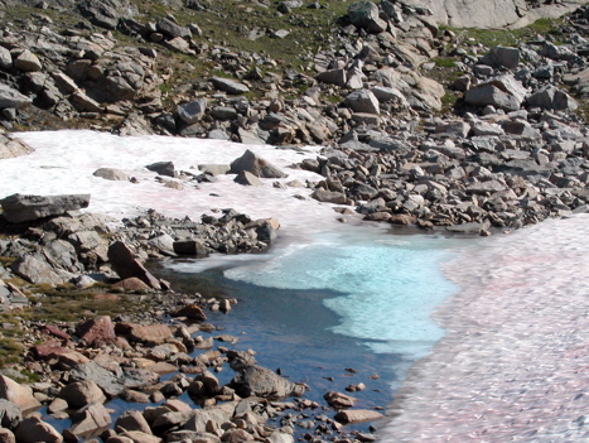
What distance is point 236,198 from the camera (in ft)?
89.2

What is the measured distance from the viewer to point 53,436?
1080cm

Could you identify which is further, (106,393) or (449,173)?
(449,173)

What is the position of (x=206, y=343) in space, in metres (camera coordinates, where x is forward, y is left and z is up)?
(15.41, 1.64, -2.28)

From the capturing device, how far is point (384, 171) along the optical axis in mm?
30779

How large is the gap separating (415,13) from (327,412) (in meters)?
43.5

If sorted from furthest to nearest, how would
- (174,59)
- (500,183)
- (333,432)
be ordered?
(174,59) > (500,183) > (333,432)

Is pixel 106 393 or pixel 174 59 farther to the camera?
pixel 174 59

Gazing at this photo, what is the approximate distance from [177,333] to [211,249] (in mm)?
7313

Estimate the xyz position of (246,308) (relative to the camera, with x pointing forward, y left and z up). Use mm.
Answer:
(17944, 1036, -1888)

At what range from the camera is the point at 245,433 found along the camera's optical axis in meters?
11.1

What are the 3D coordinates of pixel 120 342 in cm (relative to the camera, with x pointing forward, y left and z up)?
(1498, 312, -218)

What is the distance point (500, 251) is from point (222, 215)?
843 centimetres

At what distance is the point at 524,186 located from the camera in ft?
94.5

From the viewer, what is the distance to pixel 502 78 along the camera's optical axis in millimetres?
41902

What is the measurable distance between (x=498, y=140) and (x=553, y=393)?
22.7 metres

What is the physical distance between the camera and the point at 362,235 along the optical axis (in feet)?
79.9

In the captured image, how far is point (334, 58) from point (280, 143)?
36.1 ft

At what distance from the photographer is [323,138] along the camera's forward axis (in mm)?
34750

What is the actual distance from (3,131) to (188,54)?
1226 centimetres

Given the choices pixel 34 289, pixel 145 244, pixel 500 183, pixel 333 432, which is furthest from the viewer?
pixel 500 183

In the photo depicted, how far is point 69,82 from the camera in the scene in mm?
35147

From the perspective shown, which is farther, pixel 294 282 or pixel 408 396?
pixel 294 282
